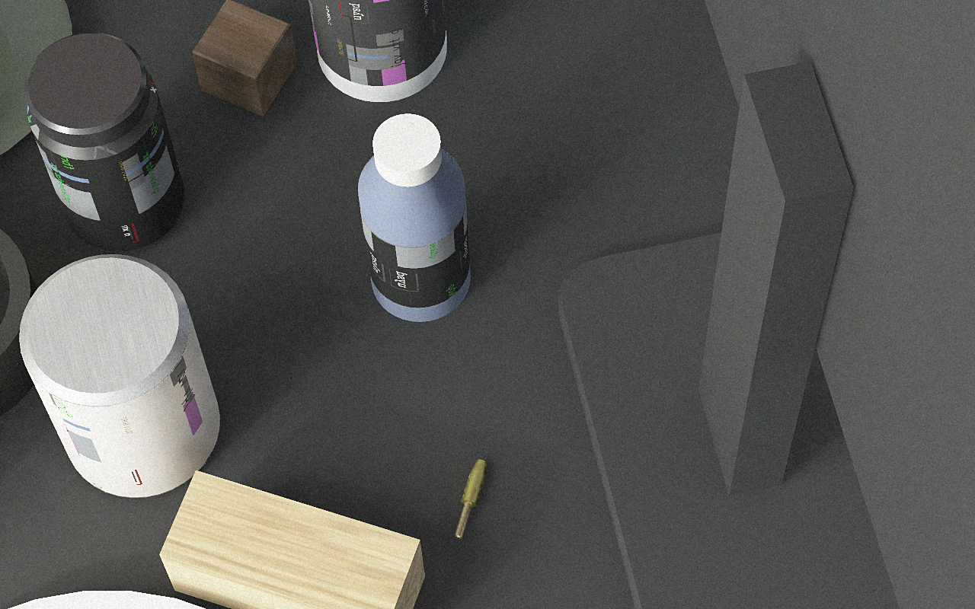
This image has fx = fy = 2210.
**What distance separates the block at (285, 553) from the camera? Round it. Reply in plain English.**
The block at (285, 553) lies at roughly 98 cm from the camera.

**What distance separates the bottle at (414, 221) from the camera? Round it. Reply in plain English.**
The bottle at (414, 221) lies at roughly 100 cm from the camera.

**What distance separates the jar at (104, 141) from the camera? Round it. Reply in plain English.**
The jar at (104, 141) lies at roughly 101 cm from the camera.

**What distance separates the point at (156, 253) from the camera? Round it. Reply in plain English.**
The point at (156, 253) lies at roughly 110 cm from the camera.

